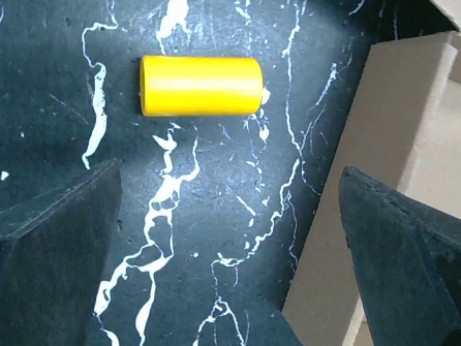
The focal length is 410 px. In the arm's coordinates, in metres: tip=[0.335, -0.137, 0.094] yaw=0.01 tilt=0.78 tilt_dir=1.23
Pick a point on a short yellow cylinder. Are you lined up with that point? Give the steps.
Short yellow cylinder: pixel (202, 85)
Going straight down, the gripper lands at: (183, 136)
Offset right in the image ≈ 0.003 m
Offset up in the image ≈ 0.030 m
Image right, in the arm's axes = (cos(yaw), sin(yaw)) = (cos(0.01), sin(0.01)) = (1.000, 0.010)
Image up, in the arm's axes = (-sin(yaw), cos(yaw)) = (-0.010, 1.000)
Move = offset right × image right + offset up × image up = 0.003 × (1.000, 0.010) + 0.030 × (-0.010, 1.000) = (0.003, 0.030) m
Target = tip + move = (0.335, -0.137) + (0.003, 0.030) = (0.338, -0.107) m
Length of the move = √(0.003² + 0.030²) = 0.030 m
Lined up (within 0.02 m)? 0.030 ≥ 0.02, so no
